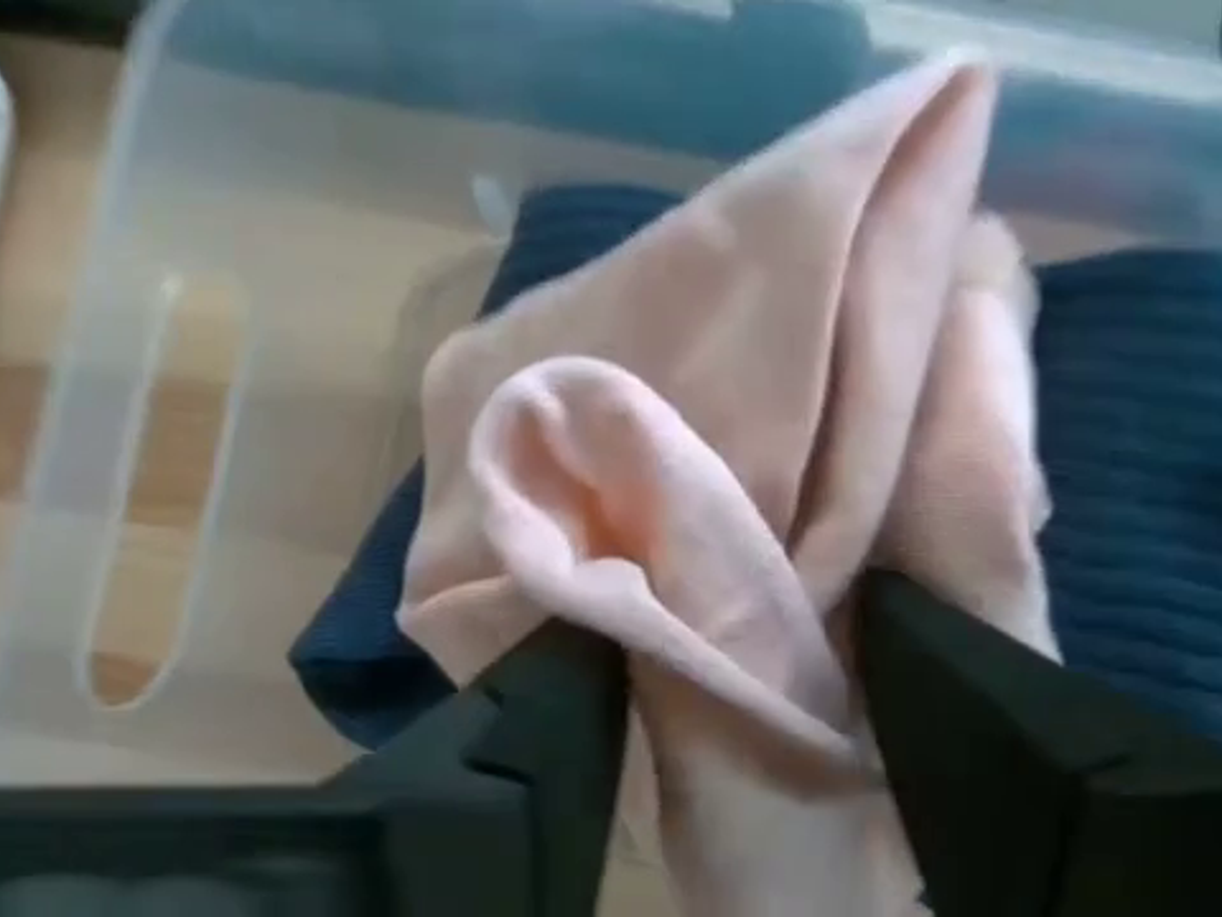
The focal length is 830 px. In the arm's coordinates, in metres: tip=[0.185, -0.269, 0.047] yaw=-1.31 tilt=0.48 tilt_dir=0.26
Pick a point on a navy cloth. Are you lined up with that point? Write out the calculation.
Navy cloth: at (370, 676)
Spot straight below the gripper: (752, 601)
Gap right in the picture ≈ -0.060 m
Gap up in the picture ≈ -0.014 m
Picture right, in the arm's axes = (cos(yaw), sin(yaw)) = (cos(-1.31), sin(-1.31)) = (0.258, -0.966)
Picture up, in the arm's axes = (-sin(yaw), cos(yaw)) = (0.966, 0.258)
Move = gap right × picture right + gap up × picture up = -0.060 × (0.258, -0.966) + (-0.014) × (0.966, 0.258) = (-0.029, 0.054) m
New position = tip + move = (0.185, -0.269) + (-0.029, 0.054) = (0.156, -0.215) m
Distance to move = √((-0.029)² + 0.054²) = 0.061 m
Lined up (within 0.02 m)? 0.061 ≥ 0.02, so no
